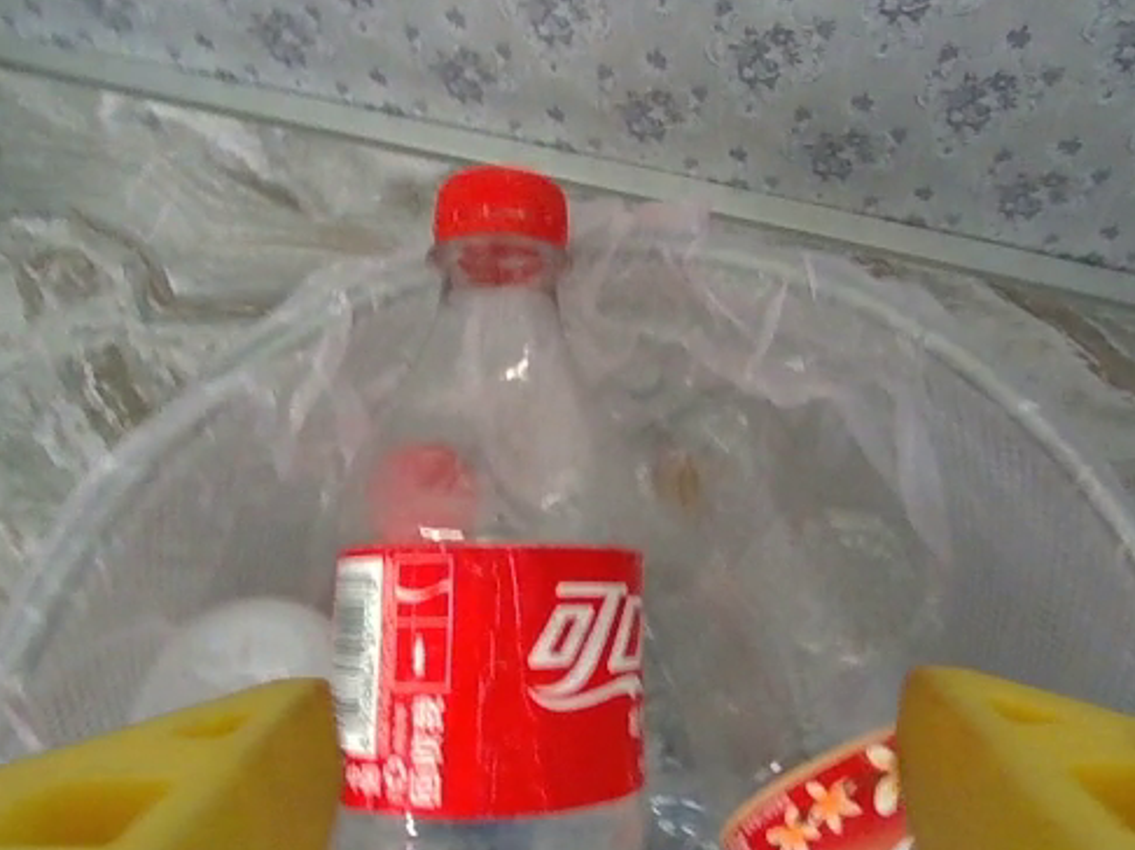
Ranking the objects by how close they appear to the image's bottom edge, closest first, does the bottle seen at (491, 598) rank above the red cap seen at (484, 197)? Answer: Yes
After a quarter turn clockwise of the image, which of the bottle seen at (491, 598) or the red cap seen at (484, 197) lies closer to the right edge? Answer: The red cap
